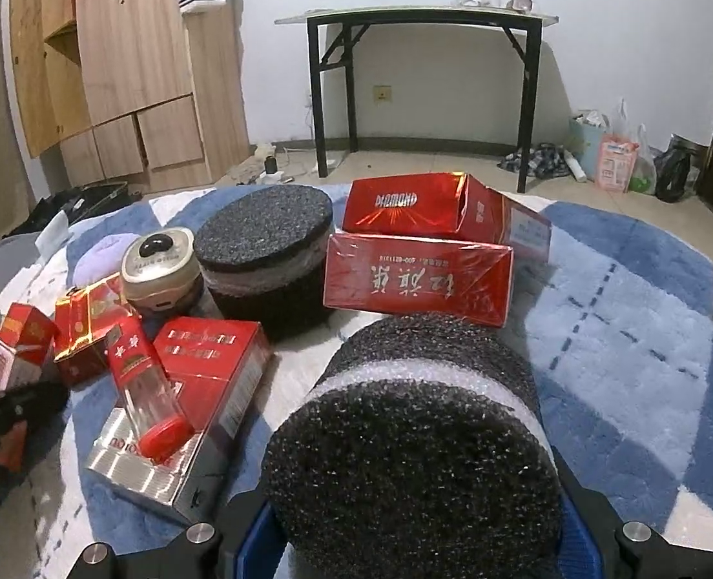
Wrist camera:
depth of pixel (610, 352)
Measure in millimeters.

157mm

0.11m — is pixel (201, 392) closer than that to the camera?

no

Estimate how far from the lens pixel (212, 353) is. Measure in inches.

6.8in

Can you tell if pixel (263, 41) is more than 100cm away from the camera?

yes

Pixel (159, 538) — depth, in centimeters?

12.8cm

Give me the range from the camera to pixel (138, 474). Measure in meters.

0.128m

